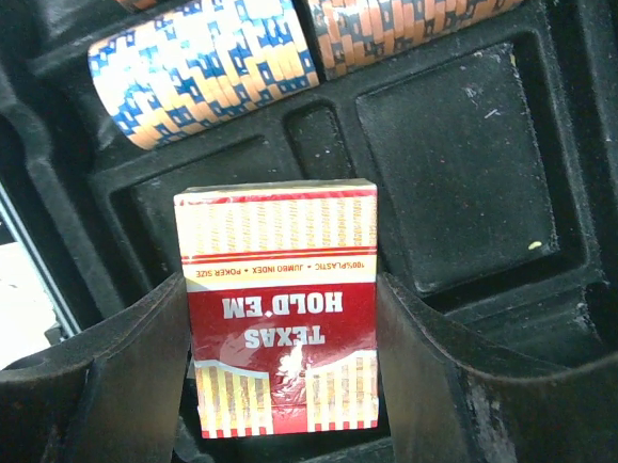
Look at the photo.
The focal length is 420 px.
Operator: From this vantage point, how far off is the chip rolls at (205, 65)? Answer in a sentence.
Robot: The camera depth at the chip rolls at (205, 65) is 12.8 centimeters.
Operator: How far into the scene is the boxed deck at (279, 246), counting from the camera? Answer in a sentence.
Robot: From the viewpoint of this photo, the boxed deck at (279, 246) is 13.7 centimeters away.
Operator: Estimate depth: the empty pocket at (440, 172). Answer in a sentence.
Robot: Relative to the camera, the empty pocket at (440, 172) sits at a depth of 17.4 centimeters.
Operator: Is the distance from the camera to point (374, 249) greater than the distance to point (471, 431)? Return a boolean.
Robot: true
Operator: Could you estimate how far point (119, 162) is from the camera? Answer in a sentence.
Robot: Relative to the camera, point (119, 162) sits at a depth of 15.9 centimeters.
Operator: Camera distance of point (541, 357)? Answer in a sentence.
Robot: Point (541, 357) appears at a camera distance of 18.9 centimeters.
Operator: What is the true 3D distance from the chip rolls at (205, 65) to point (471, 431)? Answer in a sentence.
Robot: Point (471, 431) lies at a distance from the chip rolls at (205, 65) of about 11.9 centimeters.
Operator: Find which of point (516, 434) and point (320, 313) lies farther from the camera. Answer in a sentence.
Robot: Comparing point (516, 434) with point (320, 313), the object at greater depth is point (320, 313).
